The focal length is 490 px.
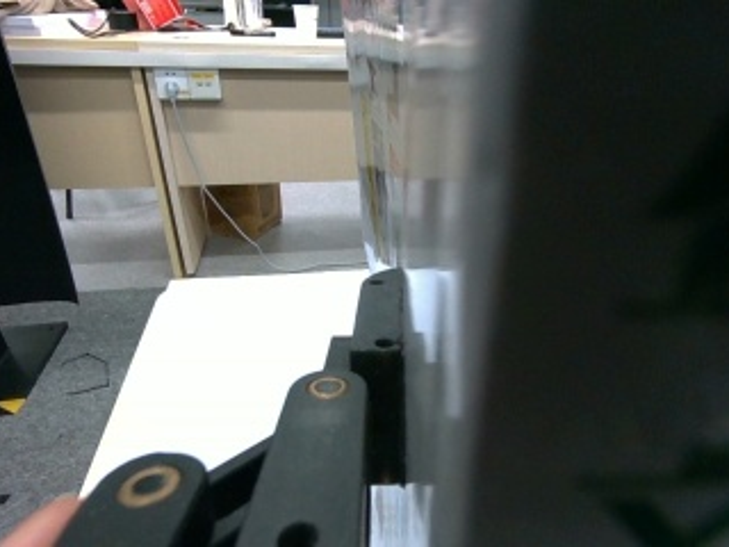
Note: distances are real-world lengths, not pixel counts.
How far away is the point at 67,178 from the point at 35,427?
749 mm

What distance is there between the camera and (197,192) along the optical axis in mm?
1788

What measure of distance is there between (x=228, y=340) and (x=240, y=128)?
1.26 metres

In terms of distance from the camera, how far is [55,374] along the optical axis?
4.295 ft

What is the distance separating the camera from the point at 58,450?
111.0 cm

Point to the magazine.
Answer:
[627,263]

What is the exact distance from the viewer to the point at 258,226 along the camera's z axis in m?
1.98

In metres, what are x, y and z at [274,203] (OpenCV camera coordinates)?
(-0.366, -0.287, 2.073)

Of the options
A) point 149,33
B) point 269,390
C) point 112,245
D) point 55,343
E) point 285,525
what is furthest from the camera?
point 112,245

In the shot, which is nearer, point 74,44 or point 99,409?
point 99,409

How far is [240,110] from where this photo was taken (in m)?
1.49

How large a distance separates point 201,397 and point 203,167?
53.52 inches

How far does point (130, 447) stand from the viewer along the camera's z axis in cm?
30.0

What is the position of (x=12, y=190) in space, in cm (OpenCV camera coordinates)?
(-78.6, -18.7, 116.3)

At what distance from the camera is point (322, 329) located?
402 millimetres

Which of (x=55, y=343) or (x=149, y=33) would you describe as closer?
(x=55, y=343)

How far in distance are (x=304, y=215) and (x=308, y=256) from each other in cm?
38.8

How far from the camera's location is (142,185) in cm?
157.7
